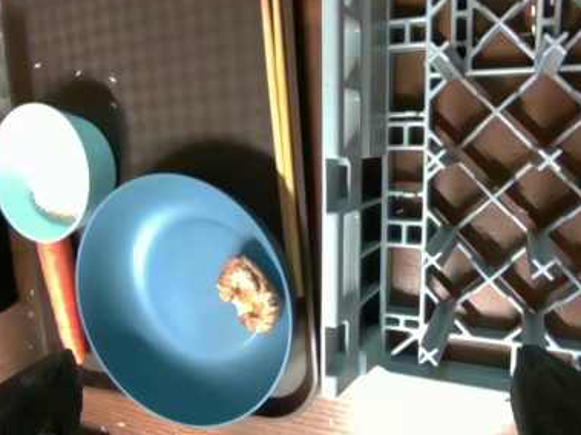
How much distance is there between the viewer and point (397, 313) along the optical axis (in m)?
0.352

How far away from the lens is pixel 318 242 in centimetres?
38.4

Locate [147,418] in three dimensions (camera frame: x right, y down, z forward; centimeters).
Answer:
(-13.7, 19.4, 48.5)

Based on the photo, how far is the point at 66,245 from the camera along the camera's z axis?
47.1 centimetres

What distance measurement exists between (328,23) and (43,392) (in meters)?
0.220

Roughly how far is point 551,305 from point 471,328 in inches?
2.12

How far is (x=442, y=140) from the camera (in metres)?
0.323

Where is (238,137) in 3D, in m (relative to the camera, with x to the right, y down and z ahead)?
(-0.041, -0.064, 0.396)

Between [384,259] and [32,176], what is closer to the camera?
[384,259]

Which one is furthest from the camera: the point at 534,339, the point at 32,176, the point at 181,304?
the point at 32,176

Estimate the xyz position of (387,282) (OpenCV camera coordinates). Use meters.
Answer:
(0.068, 0.046, 0.351)

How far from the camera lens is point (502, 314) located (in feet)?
1.091

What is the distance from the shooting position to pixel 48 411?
92mm

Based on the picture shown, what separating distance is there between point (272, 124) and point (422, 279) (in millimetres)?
160

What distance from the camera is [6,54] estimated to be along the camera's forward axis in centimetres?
48.1

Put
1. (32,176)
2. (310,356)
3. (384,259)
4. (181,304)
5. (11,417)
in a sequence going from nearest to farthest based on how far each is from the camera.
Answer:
(11,417)
(384,259)
(310,356)
(181,304)
(32,176)

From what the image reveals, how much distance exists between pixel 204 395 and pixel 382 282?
181mm

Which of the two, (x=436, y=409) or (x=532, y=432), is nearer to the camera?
(x=532, y=432)

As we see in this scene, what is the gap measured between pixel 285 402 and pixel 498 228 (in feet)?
0.716

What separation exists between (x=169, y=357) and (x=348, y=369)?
0.203 metres

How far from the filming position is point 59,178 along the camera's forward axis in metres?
0.464

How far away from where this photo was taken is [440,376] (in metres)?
0.336

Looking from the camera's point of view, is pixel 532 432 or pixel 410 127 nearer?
pixel 532 432
